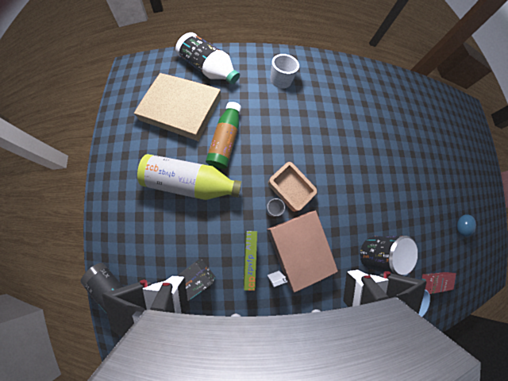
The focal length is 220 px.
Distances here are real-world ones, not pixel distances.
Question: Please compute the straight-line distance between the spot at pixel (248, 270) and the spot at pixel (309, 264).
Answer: 10.9 centimetres.

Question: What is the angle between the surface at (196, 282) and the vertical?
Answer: 90 degrees.

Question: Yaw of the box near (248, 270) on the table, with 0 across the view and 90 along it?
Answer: 88 degrees.

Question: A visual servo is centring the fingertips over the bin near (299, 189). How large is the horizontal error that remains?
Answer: 15.0 centimetres.

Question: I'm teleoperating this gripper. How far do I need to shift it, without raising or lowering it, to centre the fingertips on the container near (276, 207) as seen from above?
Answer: 9.6 centimetres.

